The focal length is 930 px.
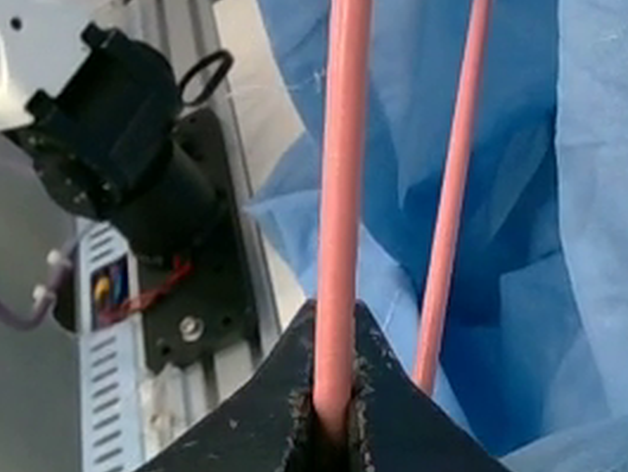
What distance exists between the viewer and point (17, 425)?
0.566m

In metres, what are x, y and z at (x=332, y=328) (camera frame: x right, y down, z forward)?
(0.002, 0.011, 0.109)

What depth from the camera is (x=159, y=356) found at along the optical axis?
21.08 inches

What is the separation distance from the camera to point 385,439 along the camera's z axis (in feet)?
0.303

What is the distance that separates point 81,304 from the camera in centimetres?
60.0

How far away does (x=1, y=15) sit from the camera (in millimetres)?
442

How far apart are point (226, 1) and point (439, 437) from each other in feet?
2.230

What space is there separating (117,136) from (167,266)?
4.45 inches

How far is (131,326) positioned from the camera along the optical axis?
56.9 cm

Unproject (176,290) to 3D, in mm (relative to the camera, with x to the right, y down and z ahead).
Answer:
(-81, 32, 559)

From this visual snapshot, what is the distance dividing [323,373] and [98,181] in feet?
1.323

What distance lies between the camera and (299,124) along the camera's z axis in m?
0.610

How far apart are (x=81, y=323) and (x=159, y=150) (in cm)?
13.9

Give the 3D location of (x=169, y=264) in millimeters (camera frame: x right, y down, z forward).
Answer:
(-87, 17, 571)

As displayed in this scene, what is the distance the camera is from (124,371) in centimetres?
55.0

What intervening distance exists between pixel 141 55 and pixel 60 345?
0.664ft

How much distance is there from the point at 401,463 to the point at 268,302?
0.446m

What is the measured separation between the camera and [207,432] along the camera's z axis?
0.315 feet
